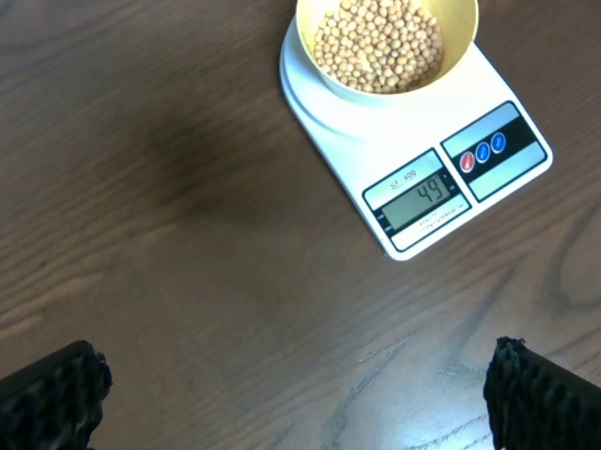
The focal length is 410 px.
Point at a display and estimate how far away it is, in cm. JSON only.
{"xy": [428, 193], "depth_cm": 31.2}
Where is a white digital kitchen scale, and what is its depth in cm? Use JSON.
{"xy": [428, 158], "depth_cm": 31.2}
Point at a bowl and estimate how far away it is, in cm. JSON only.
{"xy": [456, 31], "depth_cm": 28.6}
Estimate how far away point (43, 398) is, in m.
0.074
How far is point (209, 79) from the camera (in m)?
0.356
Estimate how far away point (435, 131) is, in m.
0.315
